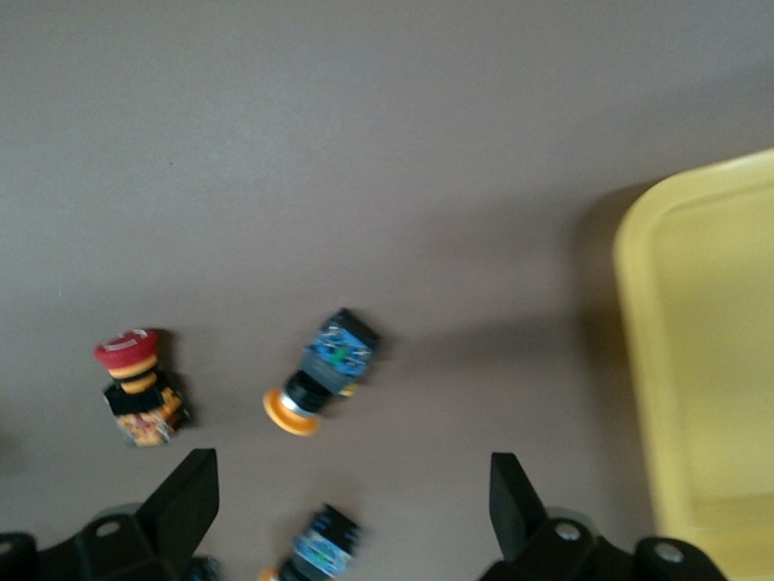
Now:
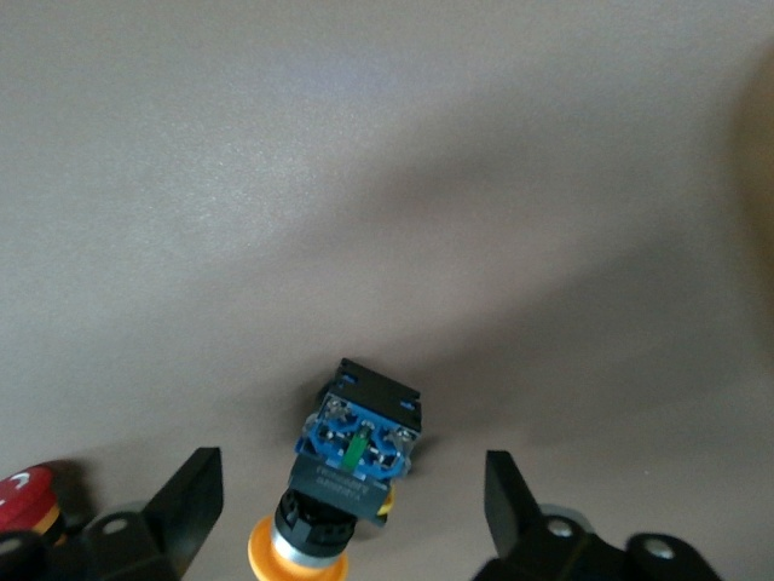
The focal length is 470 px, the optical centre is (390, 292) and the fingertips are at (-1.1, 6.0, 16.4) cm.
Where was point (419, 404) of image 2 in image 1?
[378, 341]
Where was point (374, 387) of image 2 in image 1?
[356, 326]
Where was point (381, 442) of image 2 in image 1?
[352, 354]
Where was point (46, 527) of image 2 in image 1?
[148, 366]
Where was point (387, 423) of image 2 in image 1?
[358, 344]
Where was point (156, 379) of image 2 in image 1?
[233, 294]
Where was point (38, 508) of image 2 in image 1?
[149, 352]
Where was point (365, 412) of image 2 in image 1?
[348, 336]
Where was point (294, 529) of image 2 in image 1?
[296, 391]
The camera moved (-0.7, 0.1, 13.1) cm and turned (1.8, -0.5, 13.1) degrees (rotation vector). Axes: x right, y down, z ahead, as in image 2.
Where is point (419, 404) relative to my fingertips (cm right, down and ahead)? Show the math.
Same point in image 1: (378, 341)
Lens distortion: small
Without the rotation = (378, 341) rotated by (-1.8, 0.5, -13.1) degrees = (395, 357)
Disparity in y = 357 - 404 = -47 px
Pixels from centre = 357 - 292 = 65 px
Depth = (focal length * move down - pixels from centre * move ahead) / disparity = (470 * 0.1 - 65 * 13.1) / (-47) = (47 - 851.5) / (-47) = -804.5 / (-47) = 17.1 cm
Right of the camera = (x - centre x) * depth / focal length = (419 - 390) * 17.1 / 470 = 1.1 cm
Down from the camera = (y - centre y) * depth / focal length = (404 - 292) * 17.1 / 470 = 4.1 cm
Offset = (right, down, depth) - fingertips = (1.1, 4.1, 17.1) - (-1.1, 6.0, 16.4) = (2.2, -1.9, 0.7) cm
Would closing now pinch that exact spot? maybe
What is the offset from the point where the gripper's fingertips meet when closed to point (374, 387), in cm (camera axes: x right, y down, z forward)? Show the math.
Same point in image 1: (356, 326)
Lens distortion: small
Without the rotation = (356, 326) rotated by (-1.8, 0.5, -13.1) degrees = (370, 347)
Disparity in y = 347 - 387 = -40 px
Pixels from centre = 347 - 292 = 55 px
Depth = (focal length * move down - pixels from centre * move ahead) / disparity = (470 * 0.1 - 55 * 13.1) / (-40) = (47 - 720.5) / (-40) = -673.5 / (-40) = 16.8 cm
Right of the camera = (x - centre x) * depth / focal length = (374 - 390) * 16.8 / 470 = -0.6 cm
Down from the camera = (y - centre y) * depth / focal length = (387 - 292) * 16.8 / 470 = 3.4 cm
Offset = (right, down, depth) - fingertips = (-0.6, 3.4, 16.8) - (-1.1, 6.0, 16.4) = (0.5, -2.6, 0.4) cm
Would closing now pinch that exact spot? no
